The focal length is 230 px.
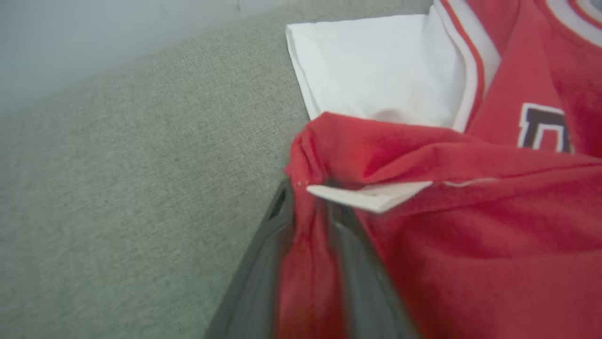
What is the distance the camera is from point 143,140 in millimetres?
112

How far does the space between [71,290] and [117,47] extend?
0.278 meters

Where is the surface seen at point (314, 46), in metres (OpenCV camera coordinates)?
(0.009, -0.083, 0.142)

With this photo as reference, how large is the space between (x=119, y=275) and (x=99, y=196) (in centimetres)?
3.7

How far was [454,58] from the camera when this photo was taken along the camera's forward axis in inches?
5.13

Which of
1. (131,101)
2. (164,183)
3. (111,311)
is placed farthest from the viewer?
(131,101)

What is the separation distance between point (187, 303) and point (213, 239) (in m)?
0.025

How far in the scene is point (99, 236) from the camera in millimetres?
91

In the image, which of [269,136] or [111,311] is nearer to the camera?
[111,311]

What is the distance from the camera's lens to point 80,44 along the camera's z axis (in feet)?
0.771

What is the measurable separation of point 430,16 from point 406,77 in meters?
0.052

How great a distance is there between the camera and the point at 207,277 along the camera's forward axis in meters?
0.088

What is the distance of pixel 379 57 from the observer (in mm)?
138

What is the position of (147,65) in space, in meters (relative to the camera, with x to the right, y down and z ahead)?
(-0.096, -0.070, 0.139)

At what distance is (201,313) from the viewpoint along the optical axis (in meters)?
0.083

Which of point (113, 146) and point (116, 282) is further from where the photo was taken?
point (113, 146)

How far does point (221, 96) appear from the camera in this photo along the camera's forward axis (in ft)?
0.423

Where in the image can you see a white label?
[371,196]
